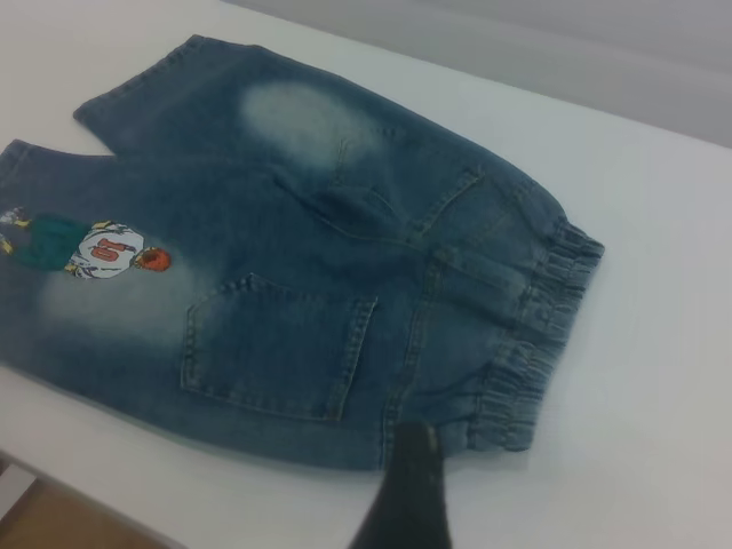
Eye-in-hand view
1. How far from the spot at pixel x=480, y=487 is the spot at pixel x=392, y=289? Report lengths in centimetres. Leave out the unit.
16
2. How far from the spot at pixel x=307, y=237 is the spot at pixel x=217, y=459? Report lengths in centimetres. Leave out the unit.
19
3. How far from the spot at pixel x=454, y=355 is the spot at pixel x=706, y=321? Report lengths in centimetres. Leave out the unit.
22
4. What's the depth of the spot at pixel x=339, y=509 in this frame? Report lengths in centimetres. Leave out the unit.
45
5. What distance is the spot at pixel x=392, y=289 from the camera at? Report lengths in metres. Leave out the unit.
0.53
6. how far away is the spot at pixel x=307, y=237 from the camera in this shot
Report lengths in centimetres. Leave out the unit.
56
